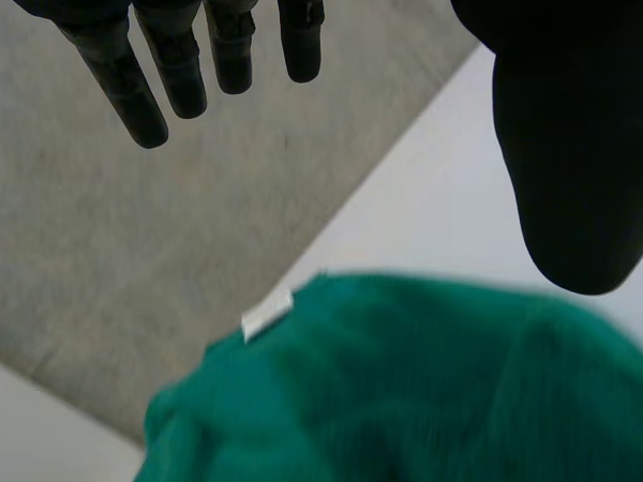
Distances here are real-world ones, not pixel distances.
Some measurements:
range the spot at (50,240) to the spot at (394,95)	40.5 cm
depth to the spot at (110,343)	39.0 cm
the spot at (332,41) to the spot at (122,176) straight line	27.2 cm
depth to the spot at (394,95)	51.9 cm
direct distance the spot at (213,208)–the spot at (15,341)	20.9 cm
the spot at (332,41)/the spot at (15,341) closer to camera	the spot at (15,341)
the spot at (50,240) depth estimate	36.3 cm
